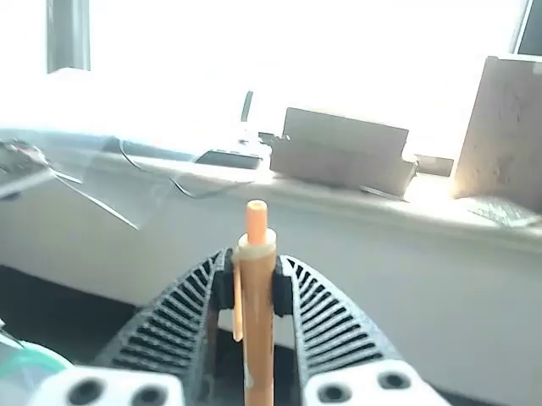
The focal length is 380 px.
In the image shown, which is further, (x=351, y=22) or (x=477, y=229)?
(x=351, y=22)

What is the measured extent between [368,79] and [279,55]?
16.7 centimetres

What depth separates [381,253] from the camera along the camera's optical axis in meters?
0.478

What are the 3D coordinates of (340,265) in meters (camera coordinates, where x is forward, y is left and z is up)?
(0.502, -0.097, -0.089)

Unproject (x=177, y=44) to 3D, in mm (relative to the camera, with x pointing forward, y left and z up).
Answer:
(731, 168, 290)

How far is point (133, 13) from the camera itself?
733mm

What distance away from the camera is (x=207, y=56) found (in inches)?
28.54

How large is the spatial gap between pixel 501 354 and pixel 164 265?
46.5cm

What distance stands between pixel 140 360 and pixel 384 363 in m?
0.052

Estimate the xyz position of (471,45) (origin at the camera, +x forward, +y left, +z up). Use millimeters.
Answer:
(620, -329, 244)

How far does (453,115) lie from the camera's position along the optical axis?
0.651m

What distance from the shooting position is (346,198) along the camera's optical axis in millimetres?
457

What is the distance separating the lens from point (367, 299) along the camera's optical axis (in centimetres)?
50.6

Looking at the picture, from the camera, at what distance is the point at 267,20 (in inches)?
27.10

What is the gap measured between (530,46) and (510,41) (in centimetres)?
3.2

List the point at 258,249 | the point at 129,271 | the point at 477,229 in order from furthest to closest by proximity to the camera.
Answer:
the point at 129,271
the point at 477,229
the point at 258,249

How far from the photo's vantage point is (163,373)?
8.2cm

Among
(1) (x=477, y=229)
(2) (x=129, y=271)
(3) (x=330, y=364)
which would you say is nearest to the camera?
(3) (x=330, y=364)

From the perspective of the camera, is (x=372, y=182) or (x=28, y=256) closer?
(x=372, y=182)

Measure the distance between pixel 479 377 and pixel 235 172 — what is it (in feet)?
1.313

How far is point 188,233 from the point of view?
1.825 ft

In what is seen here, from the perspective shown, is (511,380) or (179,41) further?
(179,41)

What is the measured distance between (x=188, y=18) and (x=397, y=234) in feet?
1.786
